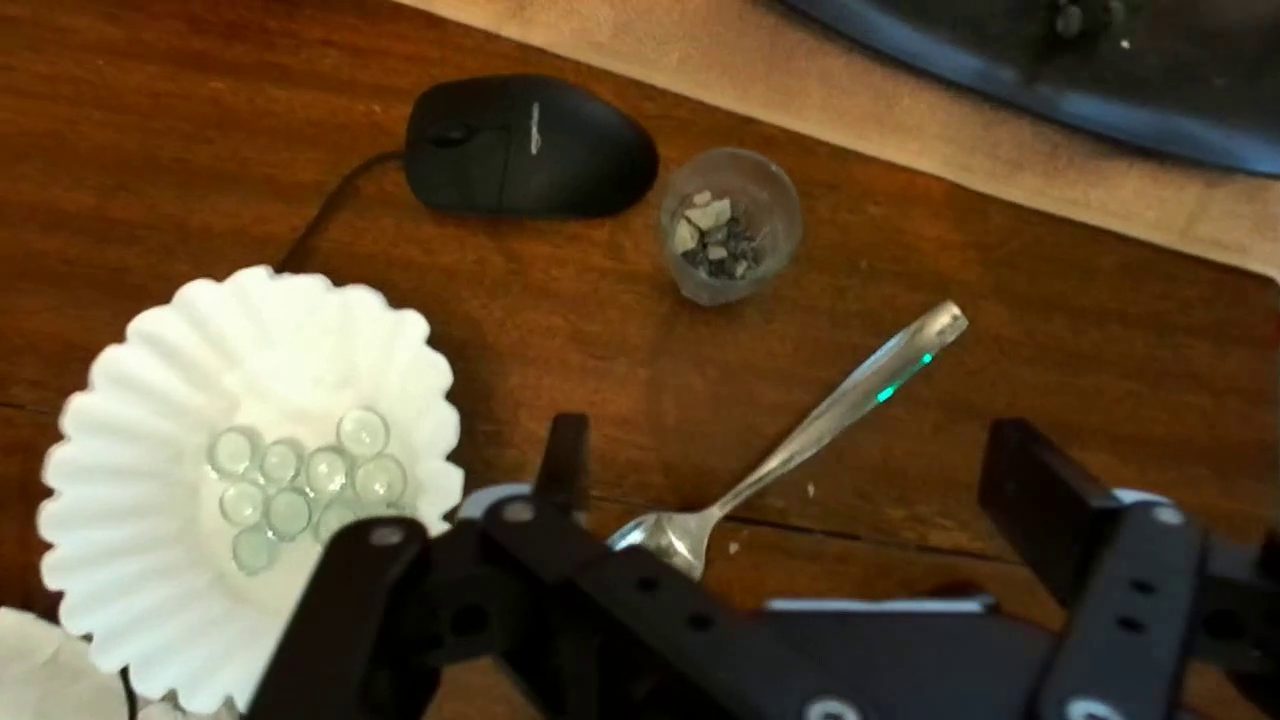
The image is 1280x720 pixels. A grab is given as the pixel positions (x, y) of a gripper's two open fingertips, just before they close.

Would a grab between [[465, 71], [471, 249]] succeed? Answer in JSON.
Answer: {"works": true}

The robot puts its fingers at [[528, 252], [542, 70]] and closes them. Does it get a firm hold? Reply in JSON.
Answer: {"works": true}

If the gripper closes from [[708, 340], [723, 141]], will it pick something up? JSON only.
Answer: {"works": true}

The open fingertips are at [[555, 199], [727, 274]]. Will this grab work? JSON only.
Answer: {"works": false, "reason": "finger_hits_object"}

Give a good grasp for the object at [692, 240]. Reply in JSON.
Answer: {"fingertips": [[636, 203], [810, 273]]}

